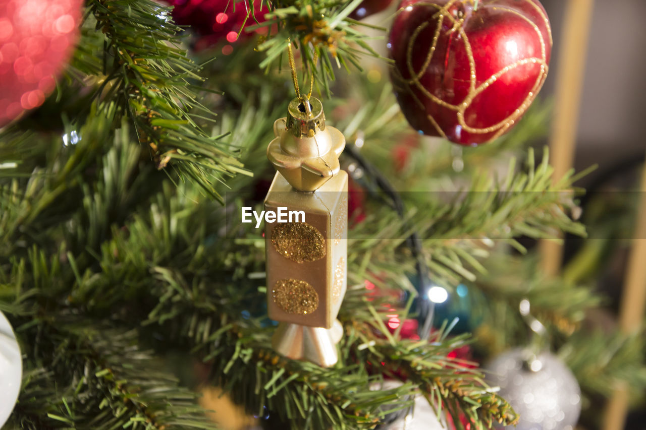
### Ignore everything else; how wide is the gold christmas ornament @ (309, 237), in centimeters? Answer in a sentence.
The breadth of the gold christmas ornament @ (309, 237) is about 3.2 centimeters.

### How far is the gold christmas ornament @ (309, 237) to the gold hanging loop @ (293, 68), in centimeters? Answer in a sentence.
A straight line from the gold christmas ornament @ (309, 237) to the gold hanging loop @ (293, 68) would be 6.6 centimeters long.

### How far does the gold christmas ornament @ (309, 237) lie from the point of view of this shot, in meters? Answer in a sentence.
The distance from the camera to the gold christmas ornament @ (309, 237) is 0.293 meters.

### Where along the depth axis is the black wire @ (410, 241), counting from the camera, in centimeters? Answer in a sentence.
The camera is separated from the black wire @ (410, 241) by 39.1 centimeters.

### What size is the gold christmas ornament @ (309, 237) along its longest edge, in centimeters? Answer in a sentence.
In the real world, the longest dimension of the gold christmas ornament @ (309, 237) is about 10.5 centimeters.

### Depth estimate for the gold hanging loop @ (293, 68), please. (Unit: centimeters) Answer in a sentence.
The distance between the lens and the gold hanging loop @ (293, 68) is 27.6 centimeters.

